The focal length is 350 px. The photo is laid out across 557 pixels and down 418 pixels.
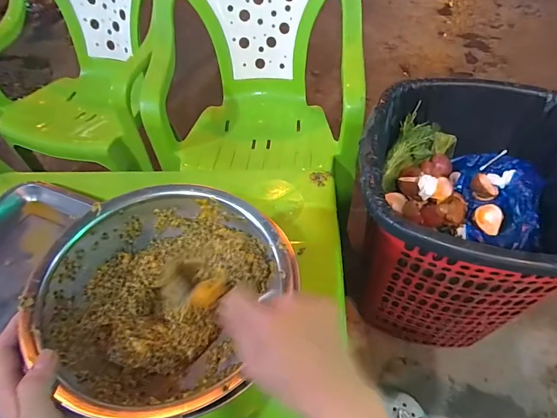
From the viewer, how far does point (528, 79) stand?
1590 mm

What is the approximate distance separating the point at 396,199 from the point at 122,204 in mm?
563

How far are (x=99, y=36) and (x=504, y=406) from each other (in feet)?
4.698

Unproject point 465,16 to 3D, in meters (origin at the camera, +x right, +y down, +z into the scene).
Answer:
(0.999, -1.025, 1.835)

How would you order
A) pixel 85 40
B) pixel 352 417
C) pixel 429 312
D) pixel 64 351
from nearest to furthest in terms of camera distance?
1. pixel 352 417
2. pixel 64 351
3. pixel 429 312
4. pixel 85 40

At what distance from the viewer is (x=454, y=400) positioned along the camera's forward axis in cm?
81.5

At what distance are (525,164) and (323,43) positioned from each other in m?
1.015

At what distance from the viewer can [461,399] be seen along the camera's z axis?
0.807 metres

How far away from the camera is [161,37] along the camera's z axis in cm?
89.1

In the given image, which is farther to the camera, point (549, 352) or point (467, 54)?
point (467, 54)

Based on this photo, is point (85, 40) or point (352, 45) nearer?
point (352, 45)

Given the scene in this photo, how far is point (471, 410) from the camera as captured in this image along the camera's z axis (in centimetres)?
78.3

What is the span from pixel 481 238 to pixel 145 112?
29.63 inches

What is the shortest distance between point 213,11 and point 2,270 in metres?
0.730

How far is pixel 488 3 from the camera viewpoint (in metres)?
1.940

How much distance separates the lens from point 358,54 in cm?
85.1

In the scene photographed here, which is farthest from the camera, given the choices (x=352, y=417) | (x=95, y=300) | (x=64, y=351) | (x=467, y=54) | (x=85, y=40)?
(x=467, y=54)

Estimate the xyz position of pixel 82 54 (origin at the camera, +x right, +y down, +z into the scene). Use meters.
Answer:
(-0.573, -0.455, 1.068)

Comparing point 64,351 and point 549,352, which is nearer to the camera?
point 64,351

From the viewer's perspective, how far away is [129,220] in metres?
0.416

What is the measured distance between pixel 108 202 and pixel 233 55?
0.716 metres

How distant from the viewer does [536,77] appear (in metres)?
1.587

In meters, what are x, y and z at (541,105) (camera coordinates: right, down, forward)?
(0.516, -0.203, 0.669)
